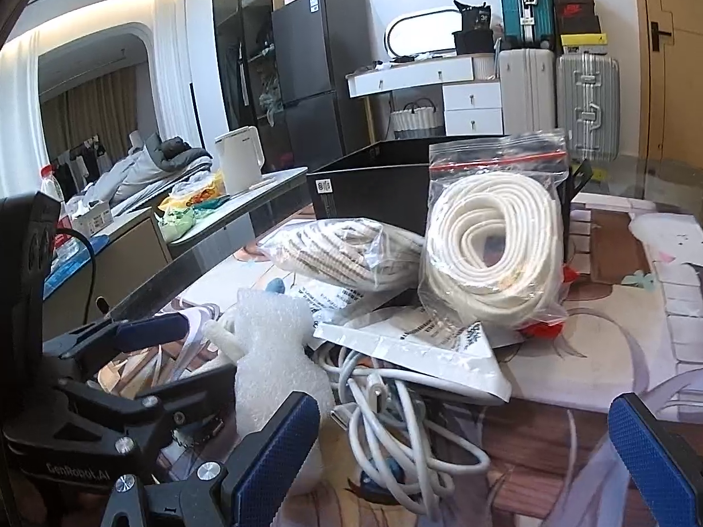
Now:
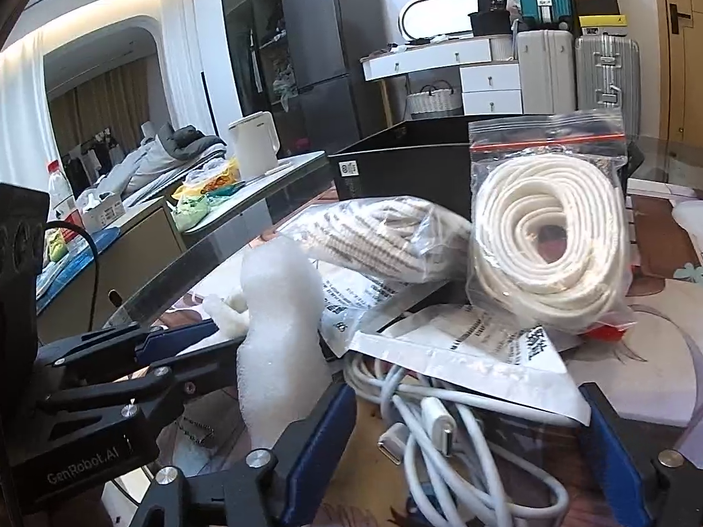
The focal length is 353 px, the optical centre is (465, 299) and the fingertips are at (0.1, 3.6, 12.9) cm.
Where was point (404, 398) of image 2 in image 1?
[357, 381]
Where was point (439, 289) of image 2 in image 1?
[399, 295]
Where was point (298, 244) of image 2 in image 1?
[274, 258]
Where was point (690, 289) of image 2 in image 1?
[636, 294]
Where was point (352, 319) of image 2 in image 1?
[325, 318]
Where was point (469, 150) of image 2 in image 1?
[428, 170]
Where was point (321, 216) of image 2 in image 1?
[294, 234]
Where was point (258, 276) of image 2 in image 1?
[246, 292]
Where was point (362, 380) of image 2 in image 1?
[326, 369]
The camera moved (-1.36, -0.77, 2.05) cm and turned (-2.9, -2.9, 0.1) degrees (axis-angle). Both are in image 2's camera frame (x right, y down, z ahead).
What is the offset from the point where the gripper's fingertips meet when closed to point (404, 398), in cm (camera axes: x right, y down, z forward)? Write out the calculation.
In image 1: (357, 381)
Lens distortion: small
Without the rotation = (357, 381) rotated by (2.9, 2.9, -0.1) degrees = (377, 362)
Disparity in y = 362 - 398 = -36 px
Pixels from centre = 362 - 299 = 63 px
Depth = (focal length * move down - pixels from centre * move ahead) / disparity = (353 * (-0.77) - 63 * 2.05) / (-36) = (-271.81 - 129.15) / (-36) = -400.96 / (-36) = 11.1 cm
Right of the camera: about -2.0 cm
Down from the camera: about 3.3 cm
Offset = (right, down, depth) - fingertips = (-2.0, 3.3, 11.1) - (0.1, 3.6, 12.9) = (-2.1, -0.3, -1.8) cm
Is that point where the fingertips would close? maybe
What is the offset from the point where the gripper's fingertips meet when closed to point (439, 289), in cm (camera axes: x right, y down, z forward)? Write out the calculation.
In image 1: (399, 295)
Lens distortion: small
Without the rotation = (399, 295) rotated by (2.9, 2.9, -0.1) degrees = (417, 277)
Disparity in x = 417 - 439 = -22 px
Pixels from centre = 417 - 465 = -48 px
Depth = (focal length * move right - pixels from centre * move ahead) / disparity = (353 * (-1.36) - (-48) * 2.05) / (-22) = (-480.08 - (-98.4)) / (-22) = -381.68 / (-22) = 17.3 cm
Right of the camera = (x - centre x) * depth / focal length = (439 - 465) * 17.3 / 353 = -1.3 cm
Down from the camera = (y - centre y) * depth / focal length = (289 - 299) * 17.3 / 353 = -0.5 cm
Offset = (right, down, depth) - fingertips = (-1.3, -0.5, 17.3) - (0.1, 3.6, 12.9) = (-1.4, -4.1, 4.4) cm
Is that point where the fingertips would close? no
